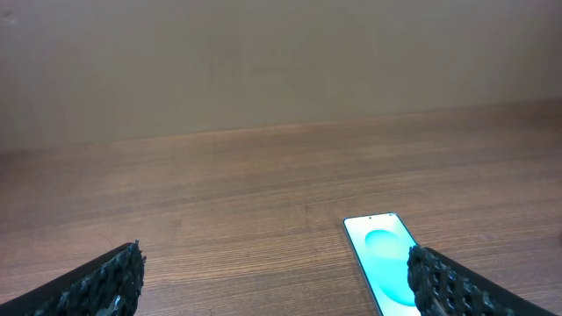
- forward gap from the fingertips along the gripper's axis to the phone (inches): 7
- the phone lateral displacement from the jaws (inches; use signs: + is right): +4
